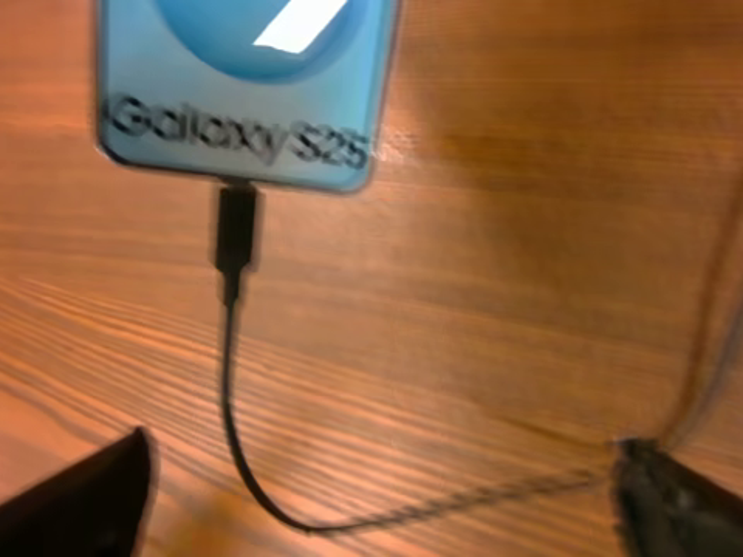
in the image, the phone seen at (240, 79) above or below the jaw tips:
above
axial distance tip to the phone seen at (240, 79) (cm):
6.3
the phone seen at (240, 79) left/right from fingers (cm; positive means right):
-3.7
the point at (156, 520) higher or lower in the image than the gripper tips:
lower
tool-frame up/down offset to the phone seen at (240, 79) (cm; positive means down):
-6.4
